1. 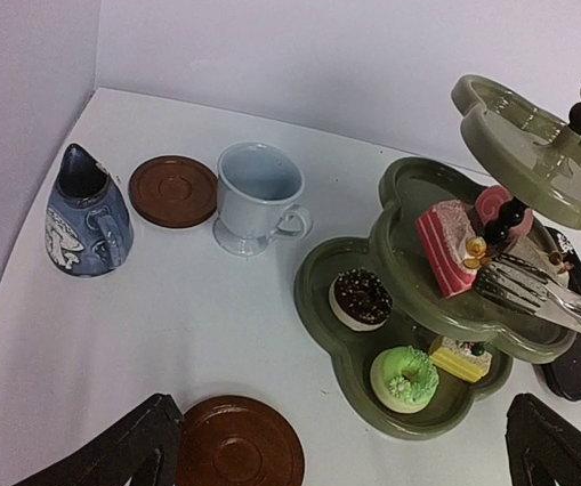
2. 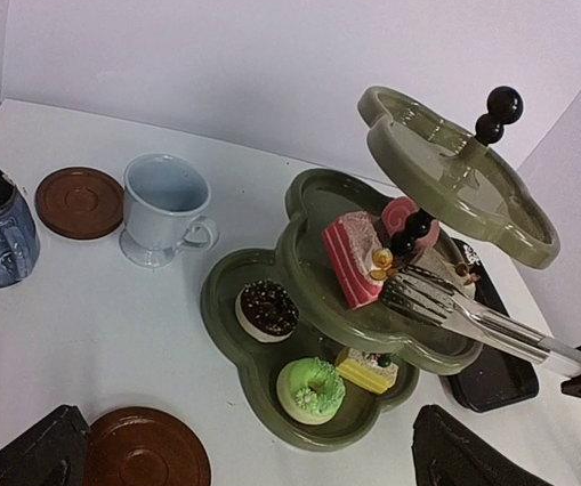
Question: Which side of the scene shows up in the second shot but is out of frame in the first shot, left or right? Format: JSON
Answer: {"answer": "right"}

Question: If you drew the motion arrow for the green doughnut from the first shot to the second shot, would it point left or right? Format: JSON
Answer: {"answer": "left"}

